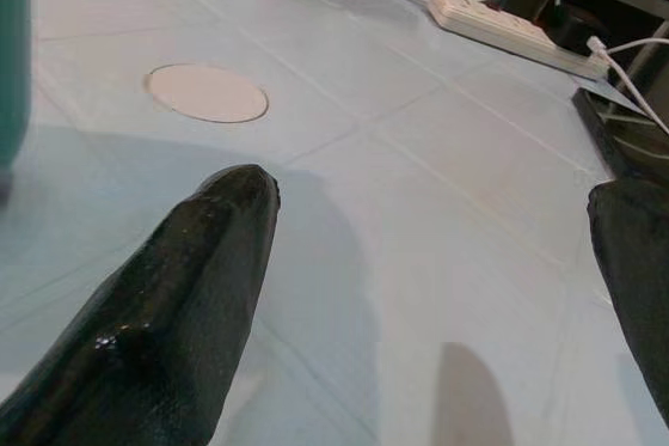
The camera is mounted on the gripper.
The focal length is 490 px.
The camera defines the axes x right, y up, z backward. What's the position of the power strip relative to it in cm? (13.7, 14.7, -50.3)
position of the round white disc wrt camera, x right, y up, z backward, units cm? (-7.5, 3.0, -20.7)
